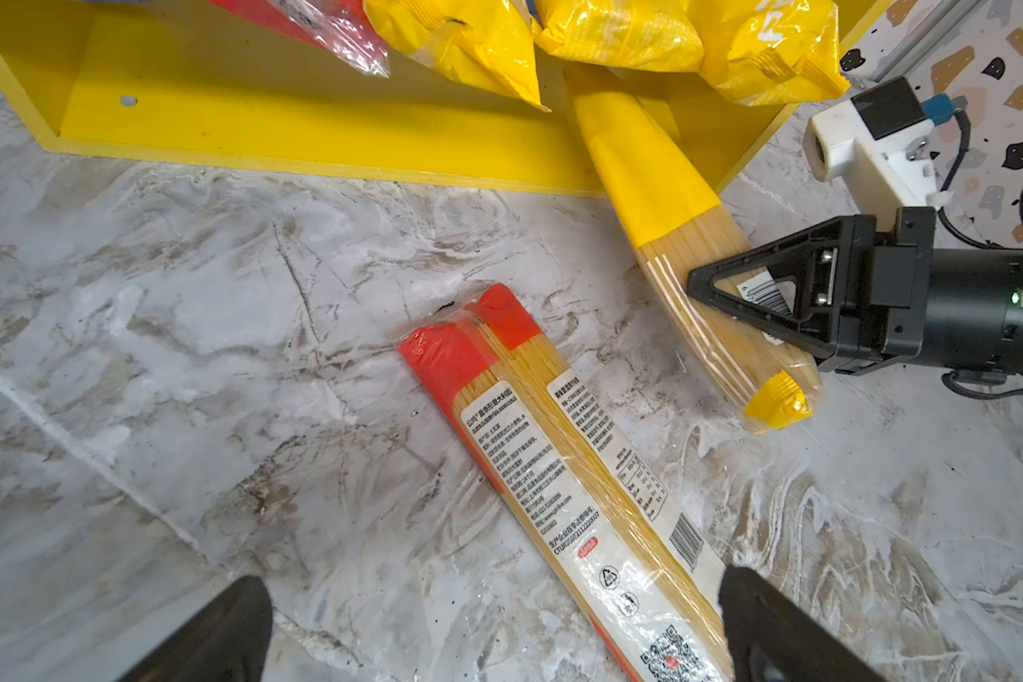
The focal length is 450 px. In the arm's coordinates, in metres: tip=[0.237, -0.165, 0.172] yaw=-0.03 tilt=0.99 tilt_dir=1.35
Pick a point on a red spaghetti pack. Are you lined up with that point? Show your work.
Red spaghetti pack: pixel (565, 464)
Spot straight below the gripper: (407, 607)
Offset right in the picture ≈ 0.079 m
Offset up in the picture ≈ 0.064 m
Picture right, in the arm's axes = (cos(yaw), sin(yaw)) = (cos(-0.03), sin(-0.03)) = (1.000, -0.030)
Picture up, in the arm's axes = (-sin(yaw), cos(yaw)) = (0.030, 1.000)
Move = offset right * picture right + offset up * picture up = 0.079 * (1.000, -0.030) + 0.064 * (0.030, 1.000) = (0.081, 0.062) m
Target = tip + move = (0.237, -0.165) + (0.081, 0.062) = (0.318, -0.103) m
Length of the move = sqrt(0.081^2 + 0.062^2) = 0.102 m
Lined up (within 0.02 m)? 0.102 >= 0.02, so no
